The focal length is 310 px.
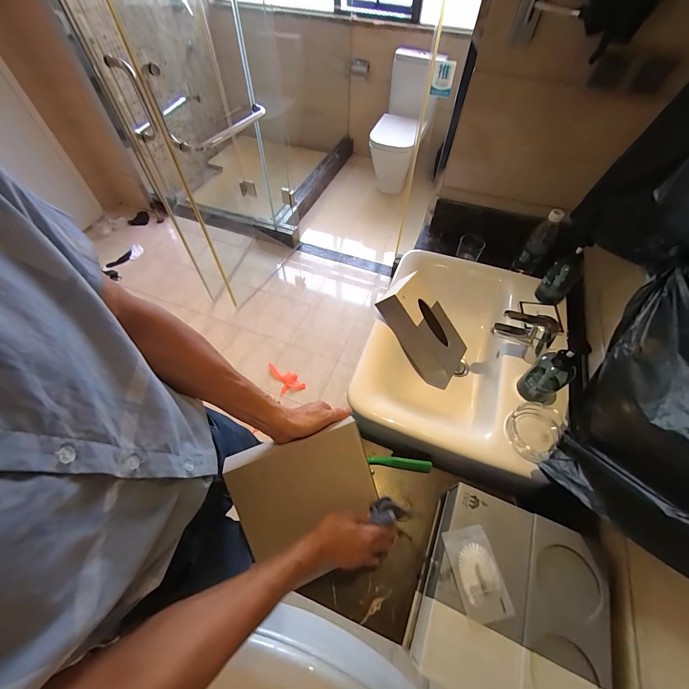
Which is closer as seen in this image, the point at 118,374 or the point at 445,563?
the point at 118,374

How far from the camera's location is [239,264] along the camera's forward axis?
7.538 ft

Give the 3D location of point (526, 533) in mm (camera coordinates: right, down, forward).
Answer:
(282, 293, 485)

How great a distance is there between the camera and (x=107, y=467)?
0.25 meters

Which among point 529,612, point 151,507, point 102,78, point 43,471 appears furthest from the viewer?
point 102,78

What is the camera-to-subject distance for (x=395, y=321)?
28.68 inches

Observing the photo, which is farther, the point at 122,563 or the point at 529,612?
the point at 529,612

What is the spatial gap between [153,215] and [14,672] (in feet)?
8.64

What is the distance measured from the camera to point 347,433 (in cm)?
52.0

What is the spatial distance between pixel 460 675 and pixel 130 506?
45.8 cm

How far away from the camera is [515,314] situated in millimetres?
643

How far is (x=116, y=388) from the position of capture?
28.5 centimetres

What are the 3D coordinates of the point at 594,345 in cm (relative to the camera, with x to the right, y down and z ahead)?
(55.4, 0.3, 69.1)

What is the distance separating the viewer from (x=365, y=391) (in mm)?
664

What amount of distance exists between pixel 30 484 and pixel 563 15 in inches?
42.99

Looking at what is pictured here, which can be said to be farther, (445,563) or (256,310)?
(256,310)

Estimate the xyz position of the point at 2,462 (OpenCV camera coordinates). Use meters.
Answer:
(-0.195, 0.067, 0.178)

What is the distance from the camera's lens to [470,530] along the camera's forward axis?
0.49m

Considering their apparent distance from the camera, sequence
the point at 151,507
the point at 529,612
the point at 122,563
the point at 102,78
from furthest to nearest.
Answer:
the point at 102,78 → the point at 529,612 → the point at 151,507 → the point at 122,563

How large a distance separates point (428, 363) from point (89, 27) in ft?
8.18

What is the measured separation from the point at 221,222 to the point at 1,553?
7.823 ft

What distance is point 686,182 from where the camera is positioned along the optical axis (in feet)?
1.52

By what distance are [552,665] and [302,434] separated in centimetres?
44.4
